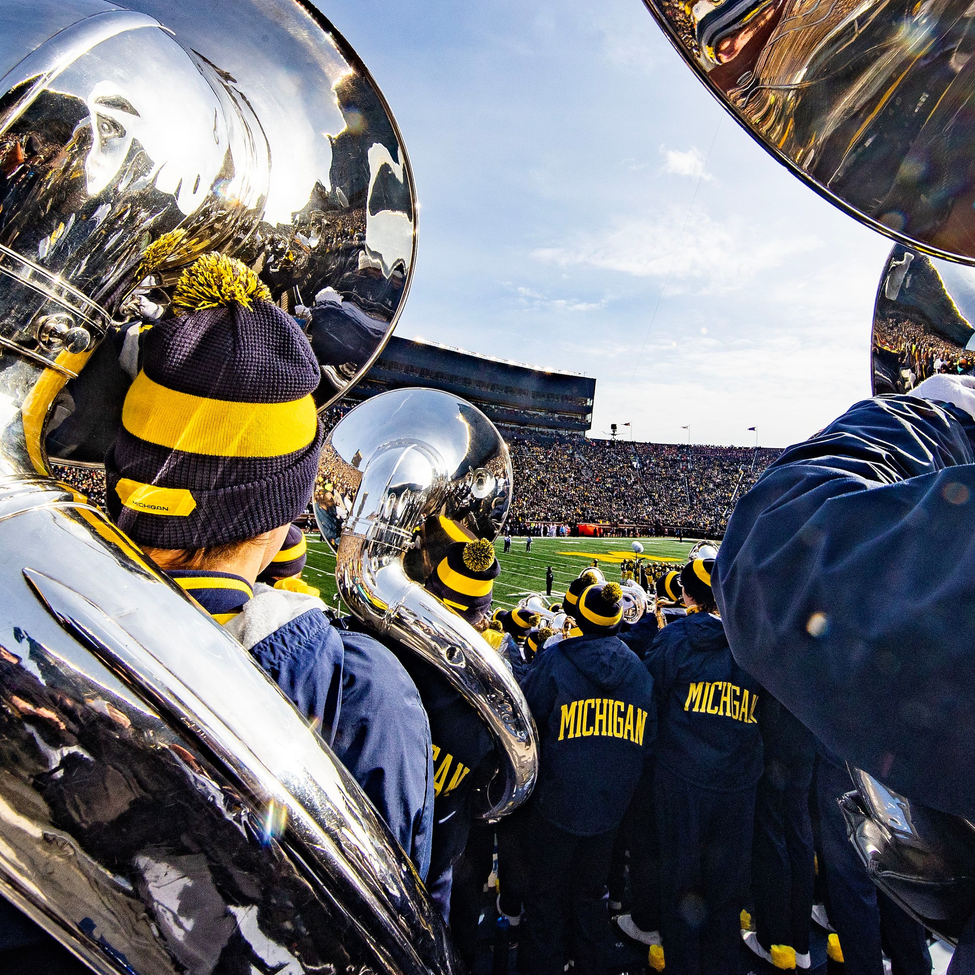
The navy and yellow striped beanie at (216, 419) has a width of two hundred ten millimetres.
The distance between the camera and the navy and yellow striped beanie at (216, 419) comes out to nine hundred twenty-nine millimetres.
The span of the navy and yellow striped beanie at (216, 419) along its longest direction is three hundred millimetres.
